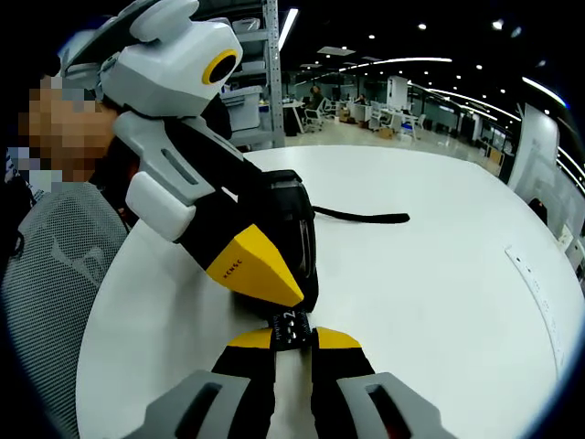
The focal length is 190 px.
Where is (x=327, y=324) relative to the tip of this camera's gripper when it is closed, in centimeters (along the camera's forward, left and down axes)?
(0.6, -2.0, 0.5)

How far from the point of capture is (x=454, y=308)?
124mm

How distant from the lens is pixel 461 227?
0.21 meters

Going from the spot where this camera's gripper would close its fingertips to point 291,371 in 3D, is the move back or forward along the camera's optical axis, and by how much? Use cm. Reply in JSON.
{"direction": "back", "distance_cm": 2.1}

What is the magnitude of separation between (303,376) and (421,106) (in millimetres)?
6322

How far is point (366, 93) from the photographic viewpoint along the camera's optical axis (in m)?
4.51

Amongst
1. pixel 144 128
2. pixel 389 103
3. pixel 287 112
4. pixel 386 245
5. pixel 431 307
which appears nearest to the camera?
pixel 144 128

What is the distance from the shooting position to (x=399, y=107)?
3899mm

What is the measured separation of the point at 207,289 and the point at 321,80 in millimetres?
6361

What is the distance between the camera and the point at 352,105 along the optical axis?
13.425 ft

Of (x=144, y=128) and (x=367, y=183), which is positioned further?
(x=367, y=183)

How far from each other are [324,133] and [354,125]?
1345 millimetres

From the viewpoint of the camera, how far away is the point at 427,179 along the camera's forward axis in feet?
1.09

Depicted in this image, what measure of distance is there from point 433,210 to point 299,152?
1.085 feet

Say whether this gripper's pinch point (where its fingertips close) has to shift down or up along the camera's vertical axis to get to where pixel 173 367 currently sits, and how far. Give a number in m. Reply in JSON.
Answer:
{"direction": "down", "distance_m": 0.038}

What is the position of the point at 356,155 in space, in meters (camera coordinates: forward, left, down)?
(0.427, -0.147, -0.194)

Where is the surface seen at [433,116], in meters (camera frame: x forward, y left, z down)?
(3.658, -3.913, -3.341)

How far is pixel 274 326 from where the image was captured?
11.2 centimetres

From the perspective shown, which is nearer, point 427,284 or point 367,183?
point 427,284

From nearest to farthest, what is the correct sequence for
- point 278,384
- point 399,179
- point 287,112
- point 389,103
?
point 278,384 → point 399,179 → point 287,112 → point 389,103

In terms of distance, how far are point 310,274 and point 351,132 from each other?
14.937ft

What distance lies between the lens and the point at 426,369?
9.1 cm

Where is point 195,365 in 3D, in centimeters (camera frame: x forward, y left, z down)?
(10.3, 7.3, 9.5)

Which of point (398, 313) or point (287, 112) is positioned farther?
point (287, 112)

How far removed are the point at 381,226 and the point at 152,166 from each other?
0.23 meters

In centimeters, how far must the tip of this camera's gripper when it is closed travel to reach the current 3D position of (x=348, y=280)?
5.9

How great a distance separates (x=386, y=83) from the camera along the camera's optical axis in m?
4.00
